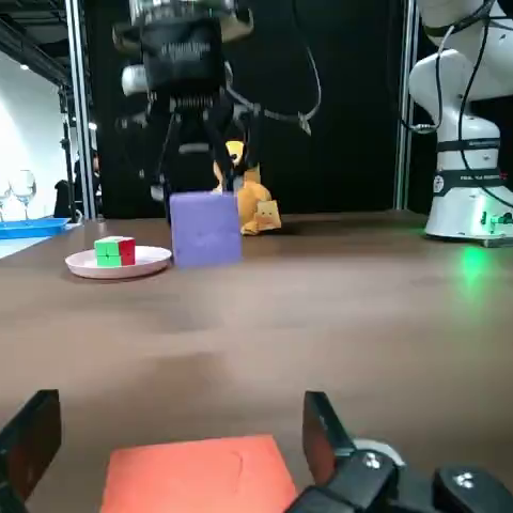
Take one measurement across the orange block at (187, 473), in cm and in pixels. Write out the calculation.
Physical span ≈ 6.2 cm
Opposite edges: (108, 473), (289, 473)
Apparent span = 289 − 108 = 181 px
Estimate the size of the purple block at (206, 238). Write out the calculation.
Physical span ≈ 6.0 cm
Opposite edges: (203, 192), (208, 265)
Apparent span = √((208 − 203)² + (265 − 192)²) = 73 px
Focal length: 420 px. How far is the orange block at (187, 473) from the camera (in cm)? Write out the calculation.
Distance from the camera = focal length × physical span / apparent span = 420 × 6.2 / 181 = 14.4 cm
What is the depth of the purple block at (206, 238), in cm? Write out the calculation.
Distance from the camera = focal length × physical span / apparent span = 420 × 6.0 / 73 = 34.5 cm
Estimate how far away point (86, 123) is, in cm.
146.5
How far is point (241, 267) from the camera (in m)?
0.704
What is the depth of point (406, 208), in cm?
152.9
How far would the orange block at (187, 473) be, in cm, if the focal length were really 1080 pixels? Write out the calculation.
Distance from the camera = focal length × physical span / apparent span = 1080 × 6.2 / 181 = 37.0 cm
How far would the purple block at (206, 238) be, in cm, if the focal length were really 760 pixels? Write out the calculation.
Distance from the camera = focal length × physical span / apparent span = 760 × 6.0 / 73 = 62.5 cm
